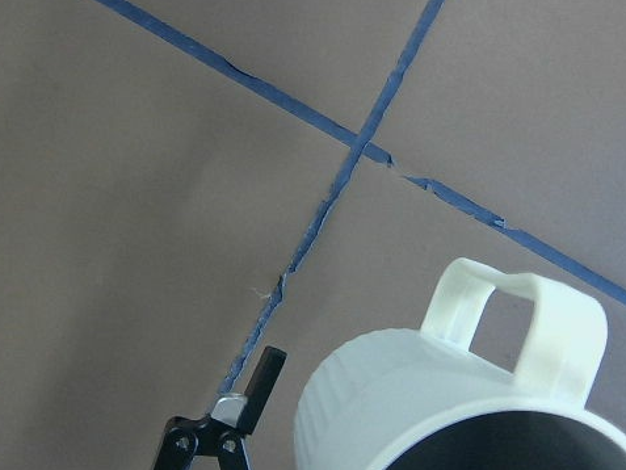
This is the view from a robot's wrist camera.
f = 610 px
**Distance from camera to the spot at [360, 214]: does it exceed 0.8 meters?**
no

